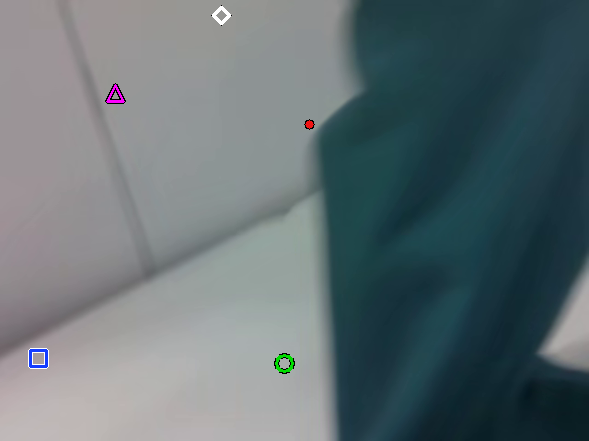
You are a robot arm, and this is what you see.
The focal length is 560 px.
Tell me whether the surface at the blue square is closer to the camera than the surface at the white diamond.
Yep
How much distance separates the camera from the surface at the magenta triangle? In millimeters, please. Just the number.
618
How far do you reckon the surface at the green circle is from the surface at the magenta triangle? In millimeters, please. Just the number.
371
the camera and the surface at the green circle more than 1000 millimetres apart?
Nope
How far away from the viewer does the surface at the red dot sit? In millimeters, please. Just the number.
795
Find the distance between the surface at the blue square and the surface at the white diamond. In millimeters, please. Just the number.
435
